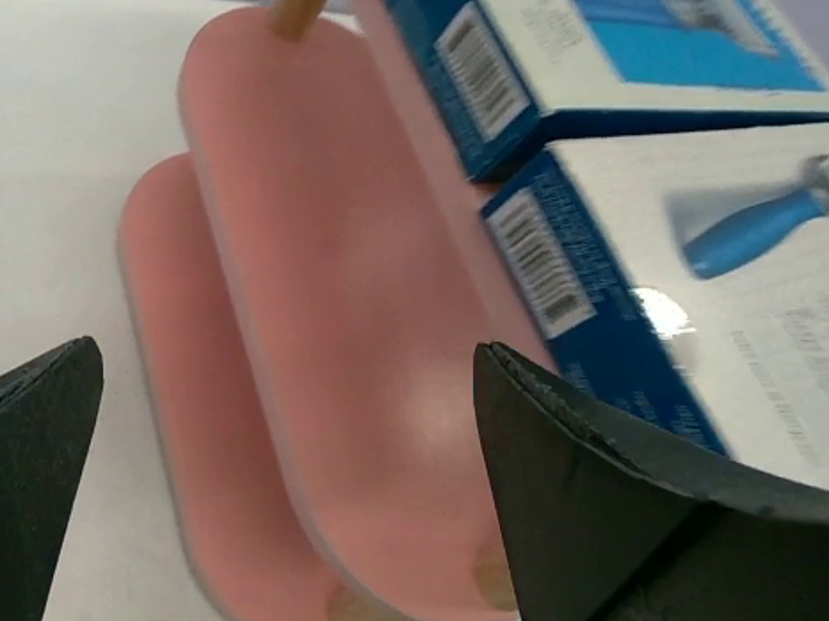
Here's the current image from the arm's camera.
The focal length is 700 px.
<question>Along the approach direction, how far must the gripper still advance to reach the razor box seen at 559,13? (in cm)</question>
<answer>11.4 centimetres.</answer>
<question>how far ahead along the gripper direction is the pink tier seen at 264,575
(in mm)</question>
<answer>53 millimetres.</answer>
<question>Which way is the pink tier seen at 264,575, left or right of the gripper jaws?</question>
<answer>Left.</answer>
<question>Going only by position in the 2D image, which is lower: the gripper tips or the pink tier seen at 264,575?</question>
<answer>The pink tier seen at 264,575.</answer>
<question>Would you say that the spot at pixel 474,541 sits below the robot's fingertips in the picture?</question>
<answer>Yes.</answer>
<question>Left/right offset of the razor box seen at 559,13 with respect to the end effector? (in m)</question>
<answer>0.078 metres right.</answer>
